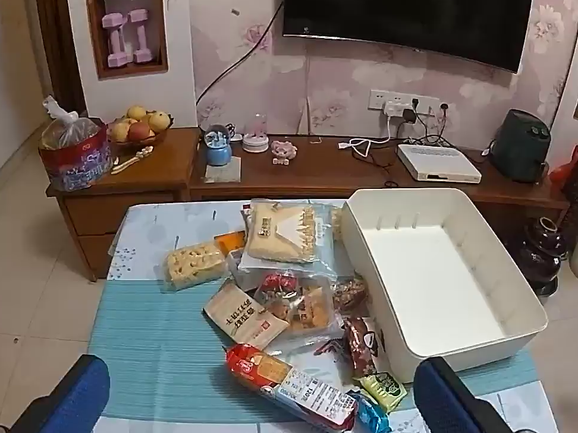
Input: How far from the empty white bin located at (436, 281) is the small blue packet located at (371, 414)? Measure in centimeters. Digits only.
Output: 28
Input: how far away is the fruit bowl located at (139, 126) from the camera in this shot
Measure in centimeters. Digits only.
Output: 115
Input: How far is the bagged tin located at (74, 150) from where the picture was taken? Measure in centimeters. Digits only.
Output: 97
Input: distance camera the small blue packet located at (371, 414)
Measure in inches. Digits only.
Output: 15
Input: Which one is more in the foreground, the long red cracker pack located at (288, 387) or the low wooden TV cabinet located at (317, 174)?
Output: long red cracker pack
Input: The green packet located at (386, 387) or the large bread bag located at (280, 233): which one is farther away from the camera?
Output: large bread bag
